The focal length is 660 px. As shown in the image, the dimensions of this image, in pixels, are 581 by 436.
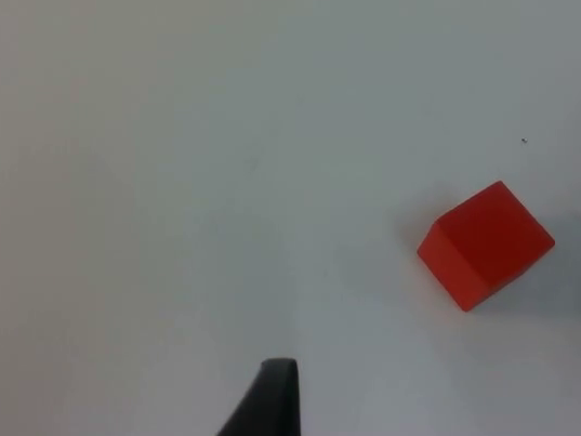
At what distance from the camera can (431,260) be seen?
39.4 cm

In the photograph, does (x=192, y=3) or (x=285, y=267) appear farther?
(x=192, y=3)

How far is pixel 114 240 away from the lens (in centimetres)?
40.9

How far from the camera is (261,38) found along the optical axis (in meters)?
0.48

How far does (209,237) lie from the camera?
411 mm

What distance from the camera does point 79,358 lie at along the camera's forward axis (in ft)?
1.24

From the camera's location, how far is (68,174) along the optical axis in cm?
42.8

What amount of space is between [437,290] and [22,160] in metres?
0.27

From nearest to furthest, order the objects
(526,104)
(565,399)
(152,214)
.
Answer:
(565,399) < (152,214) < (526,104)

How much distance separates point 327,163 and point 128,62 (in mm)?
158

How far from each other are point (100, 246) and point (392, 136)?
202mm

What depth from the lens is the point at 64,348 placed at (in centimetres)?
37.9

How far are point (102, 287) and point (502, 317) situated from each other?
0.24 m

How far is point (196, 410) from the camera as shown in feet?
1.20

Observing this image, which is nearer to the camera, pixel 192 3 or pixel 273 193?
pixel 273 193

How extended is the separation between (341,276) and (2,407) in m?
0.20

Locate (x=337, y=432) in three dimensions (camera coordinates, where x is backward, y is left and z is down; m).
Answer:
(-0.363, -0.025, 0.117)

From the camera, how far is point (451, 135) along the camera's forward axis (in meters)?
0.45

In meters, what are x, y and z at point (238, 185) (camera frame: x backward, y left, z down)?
(-0.428, 0.033, -0.021)

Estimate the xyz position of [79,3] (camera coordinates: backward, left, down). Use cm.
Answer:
(-49.0, 15.2, -15.5)

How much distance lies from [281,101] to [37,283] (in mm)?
195

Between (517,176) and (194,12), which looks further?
(194,12)

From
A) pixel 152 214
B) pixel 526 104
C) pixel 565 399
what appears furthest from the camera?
pixel 526 104
